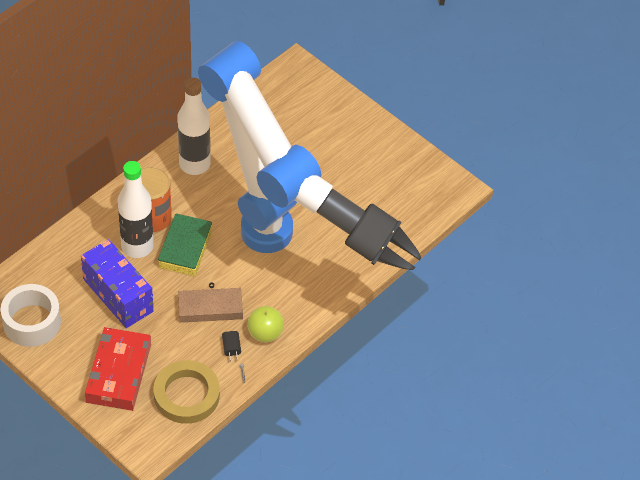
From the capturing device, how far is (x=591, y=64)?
4.905 m

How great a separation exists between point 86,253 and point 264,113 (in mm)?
449

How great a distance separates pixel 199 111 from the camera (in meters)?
3.461

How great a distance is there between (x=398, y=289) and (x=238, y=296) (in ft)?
3.652

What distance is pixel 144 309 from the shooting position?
3.372m

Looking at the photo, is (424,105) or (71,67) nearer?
(71,67)

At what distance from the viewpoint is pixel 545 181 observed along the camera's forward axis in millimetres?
4670

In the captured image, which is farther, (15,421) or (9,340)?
(15,421)

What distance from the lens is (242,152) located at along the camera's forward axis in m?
3.331

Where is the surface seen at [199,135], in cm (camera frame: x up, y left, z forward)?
(19.4, 22.4, 349.6)

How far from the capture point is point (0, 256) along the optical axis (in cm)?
408.1

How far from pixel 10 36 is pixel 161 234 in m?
0.502

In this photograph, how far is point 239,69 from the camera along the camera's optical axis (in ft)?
10.548

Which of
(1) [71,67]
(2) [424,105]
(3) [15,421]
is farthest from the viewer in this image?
(2) [424,105]

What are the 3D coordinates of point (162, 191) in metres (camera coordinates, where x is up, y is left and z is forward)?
(0.088, 0.287, 3.424)

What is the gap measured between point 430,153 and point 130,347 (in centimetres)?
73.2

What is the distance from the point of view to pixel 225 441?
13.777 ft
